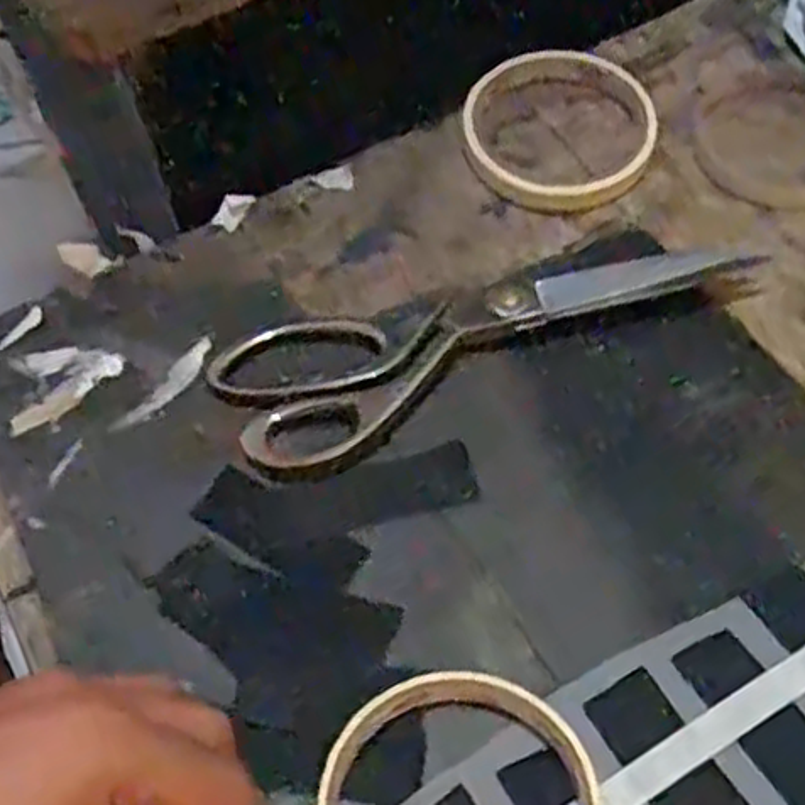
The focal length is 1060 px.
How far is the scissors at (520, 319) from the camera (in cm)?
44.0
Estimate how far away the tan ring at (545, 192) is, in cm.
49.5
